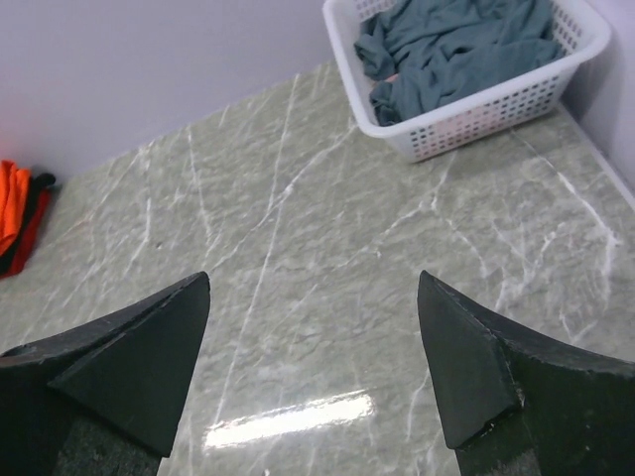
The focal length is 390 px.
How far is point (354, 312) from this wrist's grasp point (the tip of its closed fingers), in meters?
0.306

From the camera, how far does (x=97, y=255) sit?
2.219ft

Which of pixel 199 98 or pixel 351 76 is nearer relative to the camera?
pixel 351 76

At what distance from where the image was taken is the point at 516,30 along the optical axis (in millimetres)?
469

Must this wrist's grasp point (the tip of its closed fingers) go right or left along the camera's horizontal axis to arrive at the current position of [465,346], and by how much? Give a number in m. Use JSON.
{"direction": "right", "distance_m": 0.041}

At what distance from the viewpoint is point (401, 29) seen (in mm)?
590

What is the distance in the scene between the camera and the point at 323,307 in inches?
18.19

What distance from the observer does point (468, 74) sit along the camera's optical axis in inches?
18.37

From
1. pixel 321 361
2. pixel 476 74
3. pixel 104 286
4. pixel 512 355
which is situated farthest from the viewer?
pixel 104 286

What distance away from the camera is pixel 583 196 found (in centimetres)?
41.2

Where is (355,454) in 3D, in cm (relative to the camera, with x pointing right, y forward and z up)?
(2.9, 37.1, -21.0)

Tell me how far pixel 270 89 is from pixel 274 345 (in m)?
0.490

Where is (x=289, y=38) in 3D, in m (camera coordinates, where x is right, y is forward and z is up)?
(-0.063, 0.671, 0.343)

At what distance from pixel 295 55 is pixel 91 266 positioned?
51.6 cm

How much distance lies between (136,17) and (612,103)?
673 millimetres

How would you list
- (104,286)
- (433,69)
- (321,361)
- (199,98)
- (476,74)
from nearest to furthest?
1. (321,361)
2. (476,74)
3. (433,69)
4. (104,286)
5. (199,98)

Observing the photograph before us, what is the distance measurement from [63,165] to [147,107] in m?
0.259

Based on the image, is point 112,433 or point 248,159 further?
point 248,159

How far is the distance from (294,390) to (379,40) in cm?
51.6

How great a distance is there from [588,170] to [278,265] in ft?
1.253

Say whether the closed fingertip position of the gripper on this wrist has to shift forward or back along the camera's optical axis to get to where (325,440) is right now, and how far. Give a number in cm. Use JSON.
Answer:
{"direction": "forward", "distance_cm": 23.8}

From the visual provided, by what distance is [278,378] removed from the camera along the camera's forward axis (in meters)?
0.439

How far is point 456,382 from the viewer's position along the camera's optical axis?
10.5cm

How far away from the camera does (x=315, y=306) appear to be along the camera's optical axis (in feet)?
1.532

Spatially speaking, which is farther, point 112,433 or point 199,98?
point 199,98

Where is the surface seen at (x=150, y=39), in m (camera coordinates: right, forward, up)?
(-0.291, 0.641, 0.327)

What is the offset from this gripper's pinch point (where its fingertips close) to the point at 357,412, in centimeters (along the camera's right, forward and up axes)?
(3.8, 24.1, -15.8)
